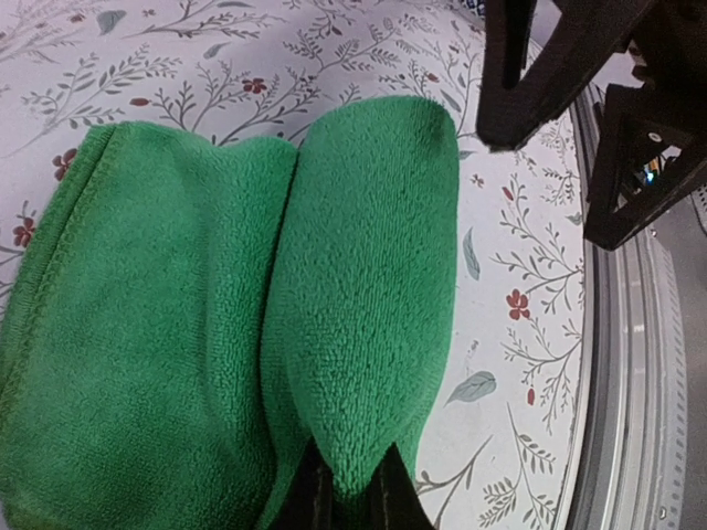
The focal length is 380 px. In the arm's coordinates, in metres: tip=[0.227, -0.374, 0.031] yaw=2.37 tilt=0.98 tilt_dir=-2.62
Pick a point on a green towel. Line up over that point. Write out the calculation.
Green towel: pixel (134, 427)
Where the gripper would land: (317, 448)
Offset right in the picture ≈ -0.061 m
Offset up in the picture ≈ 0.001 m
Picture right, in the arm's axes = (cos(yaw), sin(yaw)) = (cos(2.37), sin(2.37)) = (-0.717, 0.697)
Picture up, in the arm's axes = (-sin(yaw), cos(yaw)) = (-0.697, -0.717)
Move = offset right × picture right + offset up × picture up = -0.061 × (-0.717, 0.697) + 0.001 × (-0.697, -0.717) = (0.043, -0.043) m
Target = tip + move = (0.227, -0.374) + (0.043, -0.043) = (0.270, -0.417) m
Distance to move = √(0.043² + (-0.043)²) = 0.061 m
Lined up before moving (within 0.02 m)? 0.061 ≥ 0.02, so no
